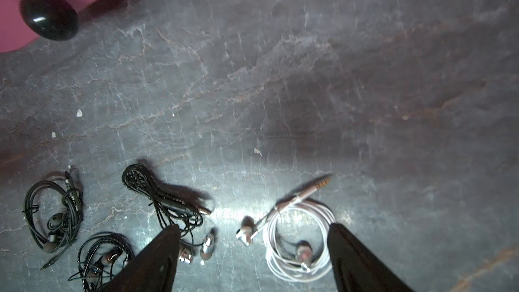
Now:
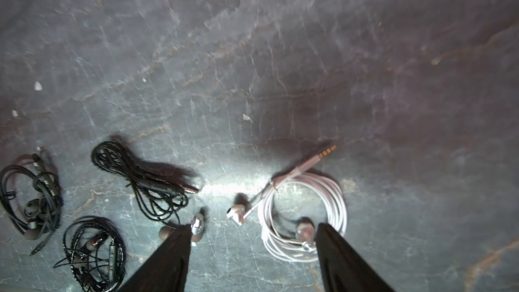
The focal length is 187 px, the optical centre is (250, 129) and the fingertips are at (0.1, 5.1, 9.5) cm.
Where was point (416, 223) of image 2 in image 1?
[398, 250]
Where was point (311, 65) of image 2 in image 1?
[310, 113]
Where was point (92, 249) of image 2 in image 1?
[106, 264]
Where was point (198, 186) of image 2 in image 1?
[210, 208]
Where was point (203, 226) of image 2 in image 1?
[213, 245]
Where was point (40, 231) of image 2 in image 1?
[58, 244]
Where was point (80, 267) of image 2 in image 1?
[90, 283]
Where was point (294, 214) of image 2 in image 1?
[294, 238]
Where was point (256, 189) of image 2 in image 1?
[262, 213]
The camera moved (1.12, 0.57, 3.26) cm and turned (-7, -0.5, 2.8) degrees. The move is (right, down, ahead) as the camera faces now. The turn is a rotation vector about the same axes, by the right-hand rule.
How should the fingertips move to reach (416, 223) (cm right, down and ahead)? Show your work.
In image 1: (398, 250)
Lens distortion: small
Without the rotation = (398, 250) rotated by (7, 0.5, -2.8) degrees = (396, 214)
Parallax in x = 396 - 416 = -20 px
Pixels from centre = 396 - 250 = 146 px
Depth = (focal length × move right - pixels from centre × move ahead) / parallax = (187 × 1.12 - 146 × 3.26) / (-20) = (209.44 - 475.96) / (-20) = -266.52 / (-20) = 13.3 cm
Right of the camera ≈ 11.8 cm
Down from the camera ≈ 6.3 cm
Offset = (right, down, depth) - fingertips = (11.8, 6.3, 13.3) - (0.1, 5.1, 9.5) = (11.7, 1.2, 3.8) cm
Between the fingers? no
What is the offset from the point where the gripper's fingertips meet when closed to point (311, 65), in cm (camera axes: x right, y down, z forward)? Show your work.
In image 1: (310, 113)
Lens distortion: small, but non-square pixels can throw off triangulation
Depth by eye ≈ 13.3 cm
Right of the camera ≈ 4.3 cm
Down from the camera ≈ -4.3 cm
Offset = (right, down, depth) - fingertips = (4.3, -4.3, 13.3) - (0.1, 5.1, 9.5) = (4.2, -9.4, 3.8) cm
Between the fingers? no
